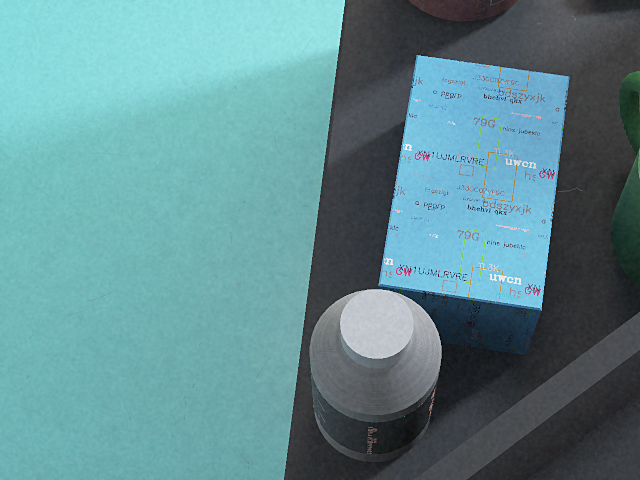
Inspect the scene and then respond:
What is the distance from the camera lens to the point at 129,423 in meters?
1.439

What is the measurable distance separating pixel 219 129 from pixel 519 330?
35.46 inches

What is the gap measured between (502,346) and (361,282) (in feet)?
0.252

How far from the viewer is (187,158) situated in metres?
1.546

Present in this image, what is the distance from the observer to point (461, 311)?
68.4cm

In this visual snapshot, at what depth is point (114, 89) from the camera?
5.180ft

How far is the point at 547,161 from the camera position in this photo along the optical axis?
0.693m

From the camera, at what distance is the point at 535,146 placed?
0.696m

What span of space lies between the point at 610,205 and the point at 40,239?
873 mm

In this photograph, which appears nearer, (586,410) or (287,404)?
(586,410)

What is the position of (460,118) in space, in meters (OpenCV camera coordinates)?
(0.066, -0.057, 0.702)

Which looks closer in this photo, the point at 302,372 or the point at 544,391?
the point at 544,391

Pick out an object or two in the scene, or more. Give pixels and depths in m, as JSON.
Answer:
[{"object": "box", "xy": [476, 199], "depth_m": 0.686}]

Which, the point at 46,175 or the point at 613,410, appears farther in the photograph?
the point at 46,175

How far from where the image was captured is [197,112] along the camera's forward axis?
5.140 ft

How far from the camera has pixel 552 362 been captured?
72.3 centimetres

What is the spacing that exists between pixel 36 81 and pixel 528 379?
0.981 meters

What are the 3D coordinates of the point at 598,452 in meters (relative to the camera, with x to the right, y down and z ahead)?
(0.131, 0.100, 0.703)
